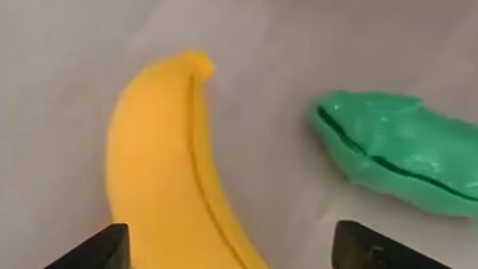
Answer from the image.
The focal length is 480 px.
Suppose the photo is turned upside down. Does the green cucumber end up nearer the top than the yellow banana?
No.
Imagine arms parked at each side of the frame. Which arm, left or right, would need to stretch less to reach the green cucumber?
Right.
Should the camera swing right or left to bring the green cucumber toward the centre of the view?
Right.
